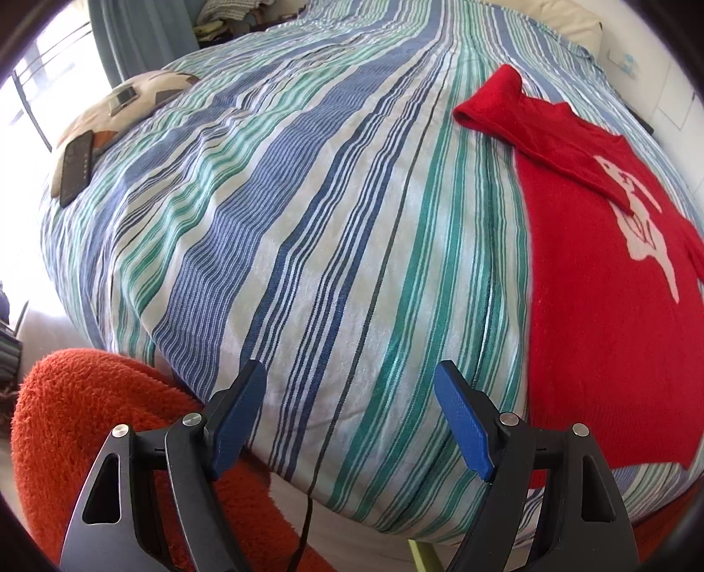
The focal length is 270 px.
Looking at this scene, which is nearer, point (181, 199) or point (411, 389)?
point (411, 389)

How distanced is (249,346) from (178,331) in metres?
0.05

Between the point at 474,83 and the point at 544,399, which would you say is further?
the point at 474,83

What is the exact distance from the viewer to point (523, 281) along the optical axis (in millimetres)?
139

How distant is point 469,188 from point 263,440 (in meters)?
0.21

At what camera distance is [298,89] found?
276 millimetres

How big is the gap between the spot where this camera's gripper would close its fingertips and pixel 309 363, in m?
0.02

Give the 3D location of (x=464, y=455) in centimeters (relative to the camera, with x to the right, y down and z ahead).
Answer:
(4.0, 5.5, 7.3)

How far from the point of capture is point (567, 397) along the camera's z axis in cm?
10.6

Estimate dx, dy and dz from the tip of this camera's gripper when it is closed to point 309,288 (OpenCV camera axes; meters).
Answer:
(-0.019, -0.037, 0.015)

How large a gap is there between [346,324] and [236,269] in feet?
0.24

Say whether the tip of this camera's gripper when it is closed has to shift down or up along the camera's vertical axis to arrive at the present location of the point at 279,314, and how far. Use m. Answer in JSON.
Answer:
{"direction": "up", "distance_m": 0.023}

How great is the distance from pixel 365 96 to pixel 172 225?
0.24m

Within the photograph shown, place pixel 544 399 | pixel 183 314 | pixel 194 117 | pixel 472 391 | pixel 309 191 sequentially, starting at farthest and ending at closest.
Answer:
pixel 194 117 → pixel 309 191 → pixel 183 314 → pixel 544 399 → pixel 472 391

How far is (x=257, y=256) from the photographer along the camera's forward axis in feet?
0.51

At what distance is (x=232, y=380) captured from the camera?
0.13m

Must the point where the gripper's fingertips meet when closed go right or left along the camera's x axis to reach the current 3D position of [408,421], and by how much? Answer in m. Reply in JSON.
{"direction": "right", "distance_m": 0.031}

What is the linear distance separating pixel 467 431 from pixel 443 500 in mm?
82

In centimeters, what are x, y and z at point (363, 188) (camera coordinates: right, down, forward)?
(1.2, -7.1, 17.8)

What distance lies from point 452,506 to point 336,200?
206mm

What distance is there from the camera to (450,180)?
17.9 centimetres

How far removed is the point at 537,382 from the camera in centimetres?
11.4

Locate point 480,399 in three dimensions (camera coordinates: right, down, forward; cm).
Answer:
(4.7, 3.7, 8.1)

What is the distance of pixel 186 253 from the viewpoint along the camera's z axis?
0.16m

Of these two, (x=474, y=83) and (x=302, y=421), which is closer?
(x=302, y=421)

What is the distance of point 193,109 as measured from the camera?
0.30 metres

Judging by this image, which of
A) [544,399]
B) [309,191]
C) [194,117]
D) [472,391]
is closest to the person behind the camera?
[472,391]
